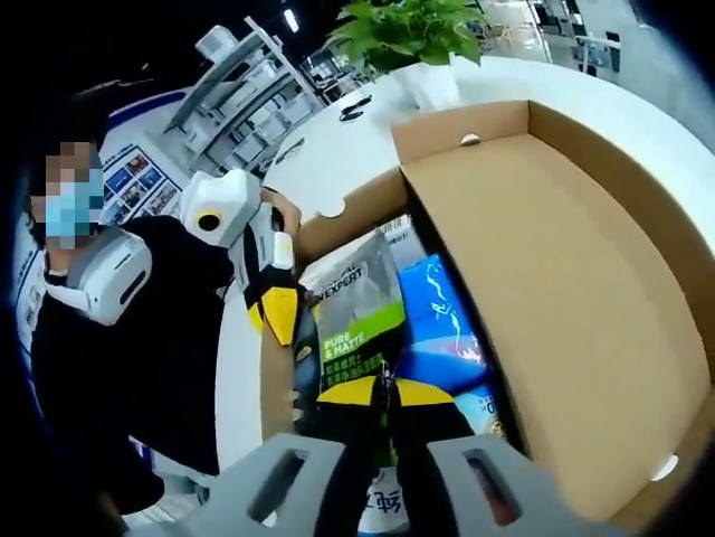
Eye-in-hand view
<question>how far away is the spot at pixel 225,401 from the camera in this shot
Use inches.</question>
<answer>11.5 in</answer>
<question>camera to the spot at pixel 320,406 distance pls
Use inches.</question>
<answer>3.1 in</answer>
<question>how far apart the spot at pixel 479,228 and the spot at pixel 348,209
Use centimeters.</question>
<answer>13.4 cm</answer>
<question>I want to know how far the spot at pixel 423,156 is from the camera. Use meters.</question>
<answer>0.195 m</answer>
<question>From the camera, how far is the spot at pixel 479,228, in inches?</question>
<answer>5.0 in</answer>
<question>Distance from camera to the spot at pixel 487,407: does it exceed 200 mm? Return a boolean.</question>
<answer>false</answer>
